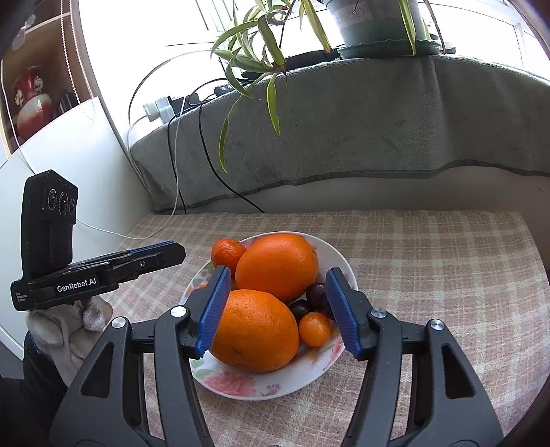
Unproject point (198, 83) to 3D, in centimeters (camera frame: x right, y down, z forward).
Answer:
(-34.1, -58.0, 74.4)

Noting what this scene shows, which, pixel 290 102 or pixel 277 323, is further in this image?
pixel 290 102

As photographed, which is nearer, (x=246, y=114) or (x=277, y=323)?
(x=277, y=323)

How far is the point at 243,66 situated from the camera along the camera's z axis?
5.10 inches

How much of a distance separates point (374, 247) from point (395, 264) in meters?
0.034

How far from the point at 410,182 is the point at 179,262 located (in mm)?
283

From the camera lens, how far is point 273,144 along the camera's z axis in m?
0.299

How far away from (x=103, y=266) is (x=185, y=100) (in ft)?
1.367

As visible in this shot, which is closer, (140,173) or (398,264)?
(398,264)

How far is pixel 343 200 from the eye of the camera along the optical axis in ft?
0.991

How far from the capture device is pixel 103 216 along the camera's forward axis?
0.414m

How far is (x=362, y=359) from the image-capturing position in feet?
0.194

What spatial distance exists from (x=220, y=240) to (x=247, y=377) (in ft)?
0.459

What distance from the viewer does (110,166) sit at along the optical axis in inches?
16.73

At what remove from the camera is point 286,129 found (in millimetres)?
276

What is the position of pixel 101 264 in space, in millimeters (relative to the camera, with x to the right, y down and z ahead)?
(-113, 31, 99)

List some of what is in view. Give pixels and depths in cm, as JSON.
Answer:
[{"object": "plate", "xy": [339, 256], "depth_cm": 18.5}, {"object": "orange", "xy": [254, 330], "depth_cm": 11.5}]

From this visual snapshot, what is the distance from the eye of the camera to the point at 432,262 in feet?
0.565
